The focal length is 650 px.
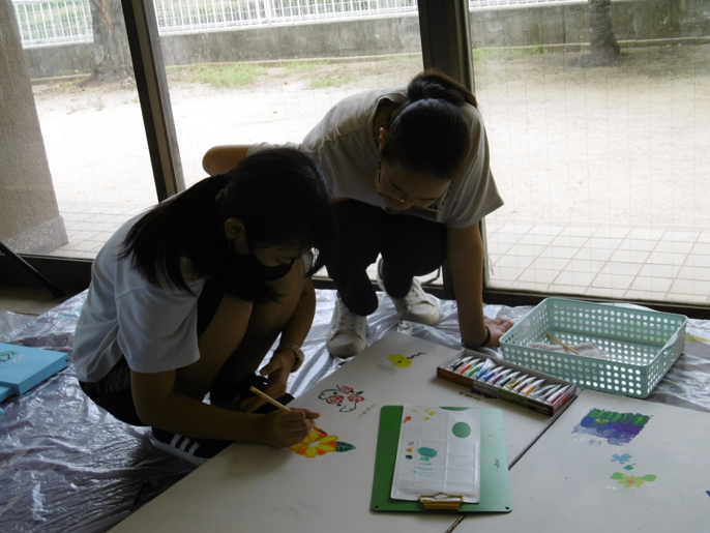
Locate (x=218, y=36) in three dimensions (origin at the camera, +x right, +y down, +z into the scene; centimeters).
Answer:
(-47, -80, 224)

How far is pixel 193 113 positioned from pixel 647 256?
5.32 ft

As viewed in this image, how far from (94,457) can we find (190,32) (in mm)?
1475

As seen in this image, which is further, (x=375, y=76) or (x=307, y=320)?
(x=375, y=76)

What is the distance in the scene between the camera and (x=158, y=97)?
235cm

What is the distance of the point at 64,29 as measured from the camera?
246 cm

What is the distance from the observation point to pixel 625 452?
43.9 inches

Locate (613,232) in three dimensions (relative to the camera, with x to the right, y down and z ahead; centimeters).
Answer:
(79, -10, 198)

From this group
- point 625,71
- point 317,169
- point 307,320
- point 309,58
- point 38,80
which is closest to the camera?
point 317,169

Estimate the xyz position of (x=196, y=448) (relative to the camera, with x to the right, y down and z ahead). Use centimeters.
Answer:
(-33, 37, 133)

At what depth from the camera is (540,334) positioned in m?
1.80

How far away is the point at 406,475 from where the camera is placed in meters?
1.09

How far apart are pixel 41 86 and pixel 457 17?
1729 millimetres

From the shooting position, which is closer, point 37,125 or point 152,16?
point 152,16

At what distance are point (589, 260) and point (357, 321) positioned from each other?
0.77m

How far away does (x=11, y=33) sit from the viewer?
258 centimetres

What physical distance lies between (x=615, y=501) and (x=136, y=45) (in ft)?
6.83

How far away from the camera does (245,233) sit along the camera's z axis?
40.8 inches

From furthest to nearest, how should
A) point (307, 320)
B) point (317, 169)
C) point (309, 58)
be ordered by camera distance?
1. point (309, 58)
2. point (307, 320)
3. point (317, 169)

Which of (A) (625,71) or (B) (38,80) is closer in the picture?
(A) (625,71)

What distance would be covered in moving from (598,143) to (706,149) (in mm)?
284

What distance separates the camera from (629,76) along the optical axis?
1.82m

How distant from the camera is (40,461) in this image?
1513mm
